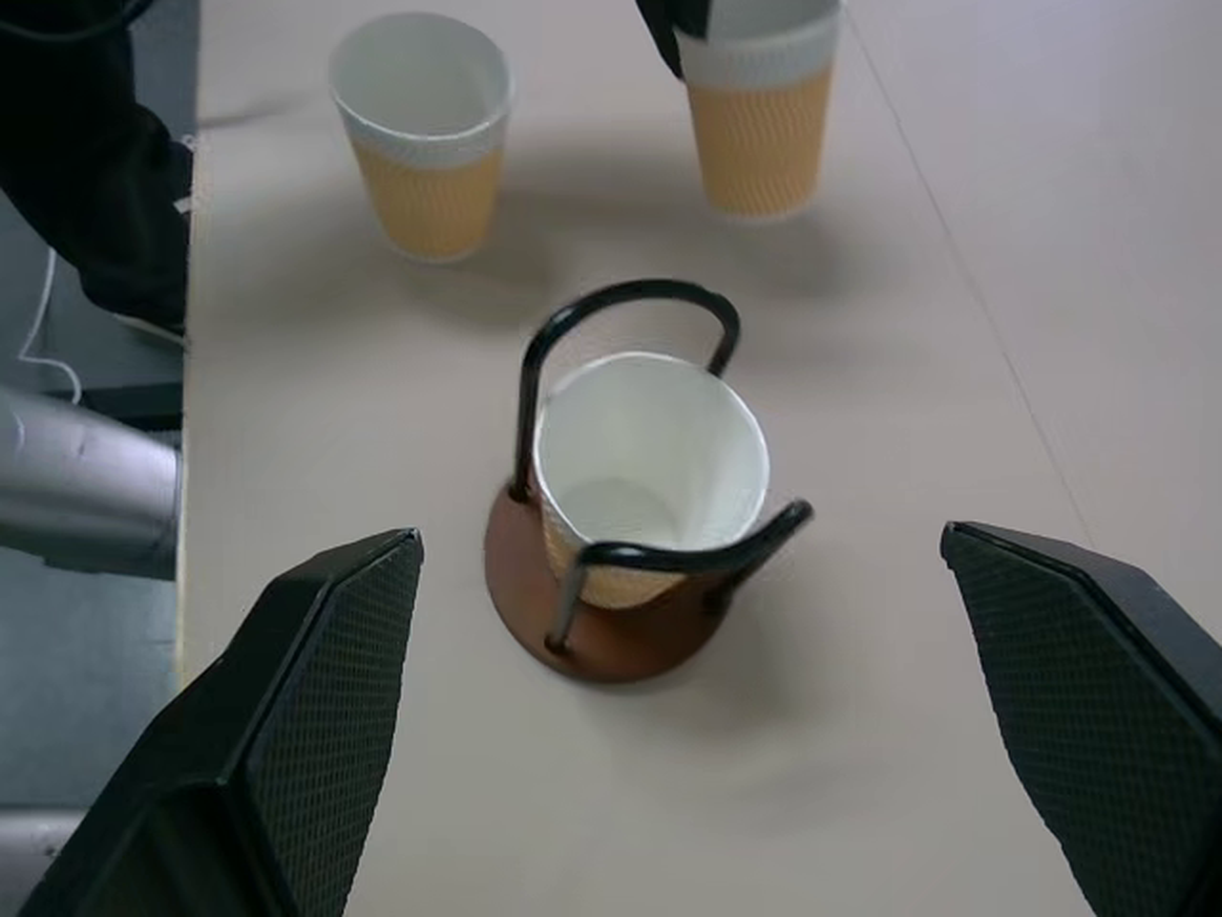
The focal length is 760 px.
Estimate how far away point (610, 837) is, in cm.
28.0
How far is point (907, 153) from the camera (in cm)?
45.5
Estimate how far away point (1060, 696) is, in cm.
7.8
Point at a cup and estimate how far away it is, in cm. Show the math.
Position in the image: (757, 75)
Edges: (692, 110), (825, 110)
Span in the image = 825 - 692 = 133 px
Actual span ≈ 5.8 cm
Distance = focal length · actual span / span in the image = 760 · 5.8 / 133 = 33.1 cm
